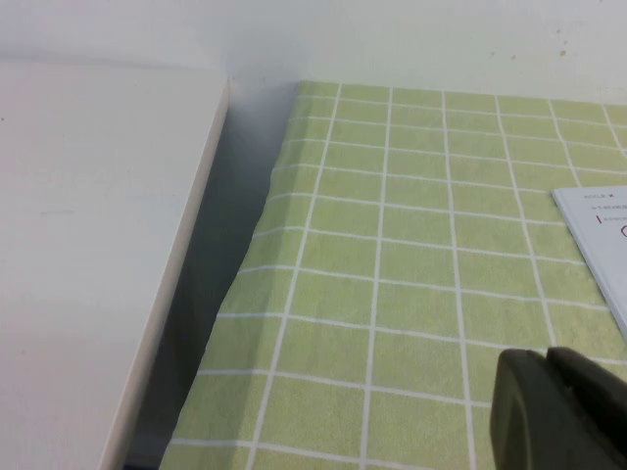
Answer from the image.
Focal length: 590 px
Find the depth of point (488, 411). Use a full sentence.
From where the picture was taken, point (488, 411) is about 26.9cm away.
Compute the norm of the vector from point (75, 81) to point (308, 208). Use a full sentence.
Taking depth into account, point (75, 81) and point (308, 208) are 26.3cm apart.
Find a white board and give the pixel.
(89, 246)
